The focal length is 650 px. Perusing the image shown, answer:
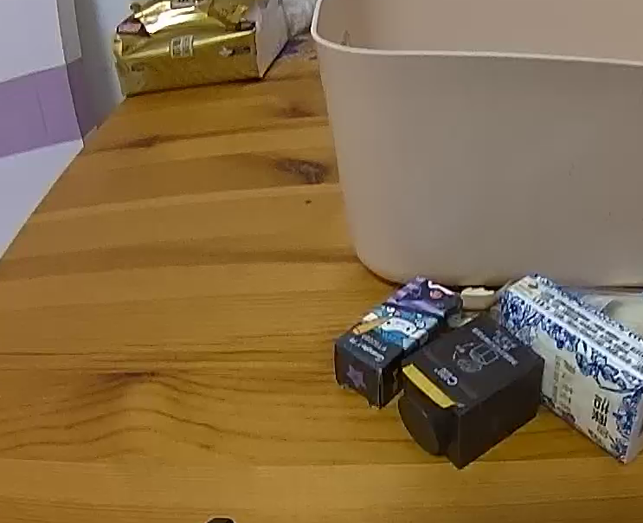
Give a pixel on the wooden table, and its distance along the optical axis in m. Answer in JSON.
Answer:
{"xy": [154, 361], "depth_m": 0.286}

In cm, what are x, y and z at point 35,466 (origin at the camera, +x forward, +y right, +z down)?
(24.8, -12.6, 8.0)

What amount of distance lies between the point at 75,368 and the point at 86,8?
1.999 ft

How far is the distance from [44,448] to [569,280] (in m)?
0.24

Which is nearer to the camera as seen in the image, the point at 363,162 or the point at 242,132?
the point at 363,162

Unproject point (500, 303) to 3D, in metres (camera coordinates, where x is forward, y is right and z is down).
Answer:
(0.222, 0.063, 0.014)

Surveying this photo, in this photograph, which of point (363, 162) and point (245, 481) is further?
point (363, 162)

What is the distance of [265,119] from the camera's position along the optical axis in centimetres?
47.4

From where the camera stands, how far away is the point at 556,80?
8.15 inches

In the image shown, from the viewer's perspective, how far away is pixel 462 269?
27.9 cm

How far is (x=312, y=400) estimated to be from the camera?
0.831ft

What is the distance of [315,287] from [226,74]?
30.1cm

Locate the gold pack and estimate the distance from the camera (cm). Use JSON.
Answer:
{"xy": [184, 37], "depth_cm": 53.0}

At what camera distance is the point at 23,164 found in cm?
74.5

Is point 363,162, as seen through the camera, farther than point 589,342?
Yes

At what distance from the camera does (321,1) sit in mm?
285

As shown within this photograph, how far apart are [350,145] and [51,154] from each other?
595 mm

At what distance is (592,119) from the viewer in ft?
0.70

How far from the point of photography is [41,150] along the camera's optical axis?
2.403 feet
